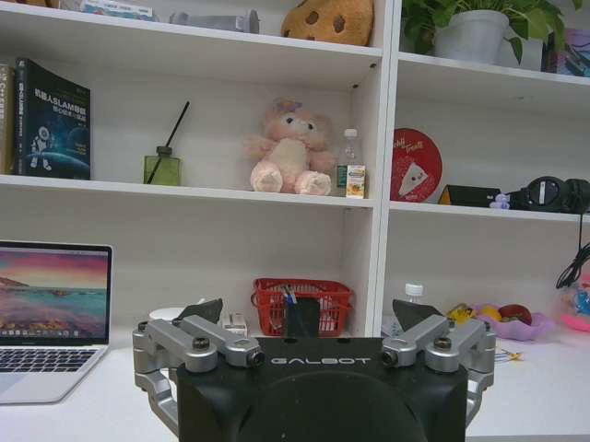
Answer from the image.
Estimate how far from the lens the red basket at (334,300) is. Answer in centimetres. 88.9
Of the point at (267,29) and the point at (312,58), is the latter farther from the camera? no
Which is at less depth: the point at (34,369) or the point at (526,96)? point at (34,369)
